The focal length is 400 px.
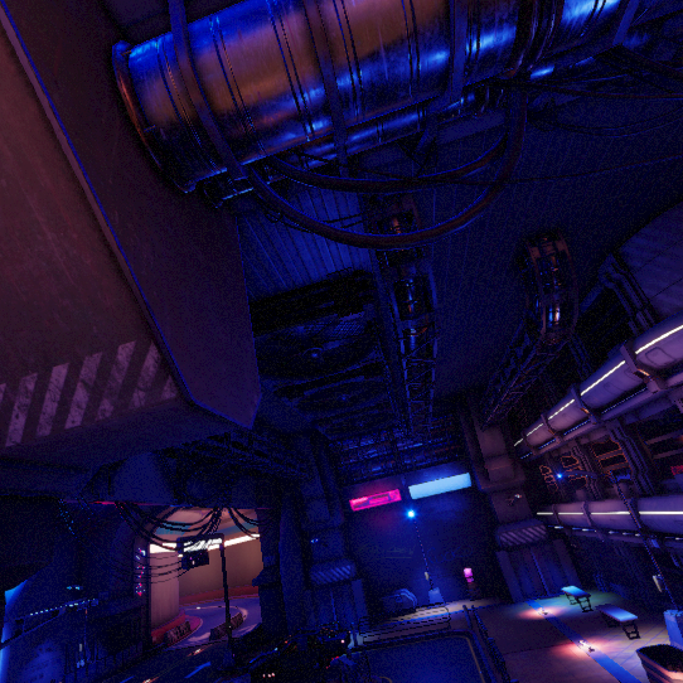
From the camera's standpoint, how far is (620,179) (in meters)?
11.4

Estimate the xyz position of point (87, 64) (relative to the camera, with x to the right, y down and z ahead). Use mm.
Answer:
(-2727, -2958, 4212)

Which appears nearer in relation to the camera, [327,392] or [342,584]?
[327,392]

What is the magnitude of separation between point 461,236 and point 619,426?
11.1 meters

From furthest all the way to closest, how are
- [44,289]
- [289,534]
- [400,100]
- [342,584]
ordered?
1. [289,534]
2. [342,584]
3. [400,100]
4. [44,289]

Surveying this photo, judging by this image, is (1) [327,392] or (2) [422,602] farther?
(2) [422,602]

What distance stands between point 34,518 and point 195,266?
5561mm

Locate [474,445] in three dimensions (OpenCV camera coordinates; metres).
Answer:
(9.08, 7.20, 28.30)

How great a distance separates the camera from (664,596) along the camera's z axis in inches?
710

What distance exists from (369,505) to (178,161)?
3026 cm

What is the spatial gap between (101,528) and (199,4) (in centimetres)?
3953

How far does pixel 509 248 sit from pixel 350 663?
17206 millimetres

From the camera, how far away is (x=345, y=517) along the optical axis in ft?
99.7

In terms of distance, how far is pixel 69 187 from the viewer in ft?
12.1

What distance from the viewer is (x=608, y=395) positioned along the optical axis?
15683mm

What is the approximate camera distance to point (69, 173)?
143 inches

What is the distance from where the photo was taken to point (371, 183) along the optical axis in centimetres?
583

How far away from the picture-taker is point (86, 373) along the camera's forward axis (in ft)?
14.3

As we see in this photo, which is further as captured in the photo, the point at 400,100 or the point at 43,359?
the point at 400,100

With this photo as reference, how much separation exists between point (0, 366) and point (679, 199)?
56.0 feet

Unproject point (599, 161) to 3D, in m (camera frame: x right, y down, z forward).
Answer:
(6.38, -4.47, 10.52)

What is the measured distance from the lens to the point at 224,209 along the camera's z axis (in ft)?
26.2

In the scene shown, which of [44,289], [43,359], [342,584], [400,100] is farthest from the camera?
[342,584]
